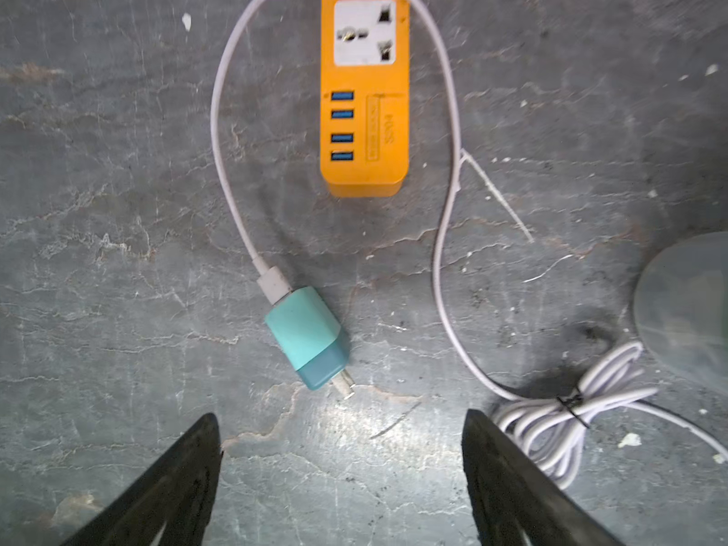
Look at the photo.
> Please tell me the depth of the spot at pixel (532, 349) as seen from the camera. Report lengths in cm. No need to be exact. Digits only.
20
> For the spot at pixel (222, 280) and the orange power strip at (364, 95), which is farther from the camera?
spot at pixel (222, 280)
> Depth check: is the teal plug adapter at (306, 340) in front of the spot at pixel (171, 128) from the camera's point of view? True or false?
true
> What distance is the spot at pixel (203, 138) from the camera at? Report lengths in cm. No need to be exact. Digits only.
19
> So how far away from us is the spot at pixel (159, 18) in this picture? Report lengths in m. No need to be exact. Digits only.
0.19
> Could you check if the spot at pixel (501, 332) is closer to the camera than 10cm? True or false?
false
